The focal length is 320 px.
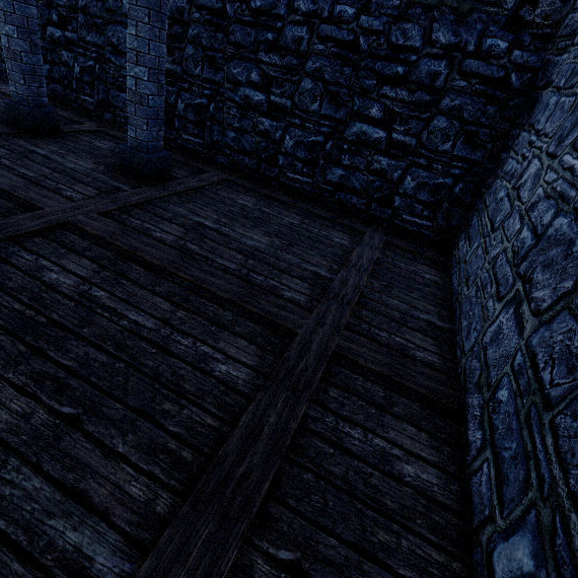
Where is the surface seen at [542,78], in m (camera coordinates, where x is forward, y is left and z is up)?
(4.25, -3.35, 2.80)

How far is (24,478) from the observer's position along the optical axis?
149 cm

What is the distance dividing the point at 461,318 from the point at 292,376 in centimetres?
213

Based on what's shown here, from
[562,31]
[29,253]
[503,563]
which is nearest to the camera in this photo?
[503,563]

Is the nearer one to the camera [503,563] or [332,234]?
[503,563]

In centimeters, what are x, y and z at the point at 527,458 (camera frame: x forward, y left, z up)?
(160, -115, -82)

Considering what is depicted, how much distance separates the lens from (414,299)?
381 centimetres

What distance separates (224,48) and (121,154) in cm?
273

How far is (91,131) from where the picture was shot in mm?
6243

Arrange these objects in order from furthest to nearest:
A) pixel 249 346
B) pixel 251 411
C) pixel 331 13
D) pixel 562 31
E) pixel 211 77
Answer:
pixel 211 77 > pixel 331 13 > pixel 562 31 > pixel 249 346 > pixel 251 411

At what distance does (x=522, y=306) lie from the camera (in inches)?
89.8

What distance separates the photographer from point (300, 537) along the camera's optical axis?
5.17 feet

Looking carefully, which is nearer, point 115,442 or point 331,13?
point 115,442

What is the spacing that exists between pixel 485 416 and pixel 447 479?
0.47 metres

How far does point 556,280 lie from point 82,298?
3.28m

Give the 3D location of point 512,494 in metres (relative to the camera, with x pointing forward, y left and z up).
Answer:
(1.60, -1.08, -0.99)

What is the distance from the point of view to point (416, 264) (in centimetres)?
472

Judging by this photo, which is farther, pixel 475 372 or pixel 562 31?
pixel 562 31

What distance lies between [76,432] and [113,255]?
1.83 meters

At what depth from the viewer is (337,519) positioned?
5.51ft

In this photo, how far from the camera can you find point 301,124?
5553mm

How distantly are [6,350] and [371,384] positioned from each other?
2.45m

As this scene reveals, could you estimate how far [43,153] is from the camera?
186 inches
